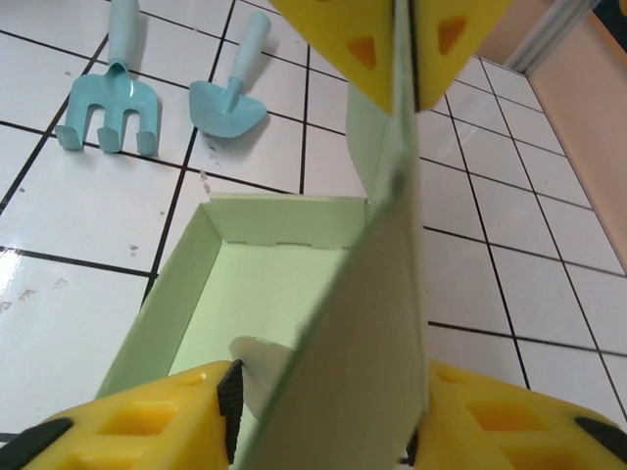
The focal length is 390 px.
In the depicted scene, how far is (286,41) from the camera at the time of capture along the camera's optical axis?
467 mm

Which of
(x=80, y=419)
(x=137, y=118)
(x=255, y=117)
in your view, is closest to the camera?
(x=80, y=419)

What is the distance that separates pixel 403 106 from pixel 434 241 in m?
0.318

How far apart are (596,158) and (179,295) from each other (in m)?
0.605

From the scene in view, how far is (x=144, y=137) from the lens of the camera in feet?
0.937

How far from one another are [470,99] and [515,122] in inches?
3.02

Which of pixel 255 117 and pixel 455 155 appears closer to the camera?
pixel 255 117

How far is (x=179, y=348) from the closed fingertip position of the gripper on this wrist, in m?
0.164

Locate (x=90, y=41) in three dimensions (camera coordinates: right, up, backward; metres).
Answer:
(-0.206, 0.183, -0.354)

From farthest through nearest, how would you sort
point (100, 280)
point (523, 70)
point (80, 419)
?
point (523, 70) > point (100, 280) > point (80, 419)

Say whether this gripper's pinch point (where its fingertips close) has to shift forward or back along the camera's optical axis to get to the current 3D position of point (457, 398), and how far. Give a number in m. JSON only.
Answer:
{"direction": "back", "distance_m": 0.024}

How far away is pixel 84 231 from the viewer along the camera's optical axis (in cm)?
25.5

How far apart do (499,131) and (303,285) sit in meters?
0.419

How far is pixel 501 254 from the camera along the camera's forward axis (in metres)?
0.390

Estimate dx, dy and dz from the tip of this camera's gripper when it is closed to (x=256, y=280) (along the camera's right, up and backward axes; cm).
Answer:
(-4.0, 0.7, -16.8)

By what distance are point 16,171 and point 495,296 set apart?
0.395 metres

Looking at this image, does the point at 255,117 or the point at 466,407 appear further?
the point at 255,117

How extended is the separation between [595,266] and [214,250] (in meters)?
0.423

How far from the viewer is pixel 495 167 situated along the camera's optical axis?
0.476 m

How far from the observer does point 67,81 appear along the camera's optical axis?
31.9cm

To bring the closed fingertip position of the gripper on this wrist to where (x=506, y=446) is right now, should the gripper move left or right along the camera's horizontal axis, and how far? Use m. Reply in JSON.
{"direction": "right", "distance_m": 0.026}

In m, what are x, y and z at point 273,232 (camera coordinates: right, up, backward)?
(-0.027, 0.005, -0.269)

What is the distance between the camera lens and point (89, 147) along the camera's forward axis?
0.291 m

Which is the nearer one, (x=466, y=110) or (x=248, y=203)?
(x=248, y=203)

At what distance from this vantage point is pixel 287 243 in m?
0.275

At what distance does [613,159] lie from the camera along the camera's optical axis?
0.530 meters

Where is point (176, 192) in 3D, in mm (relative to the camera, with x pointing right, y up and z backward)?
(-105, 36, -298)
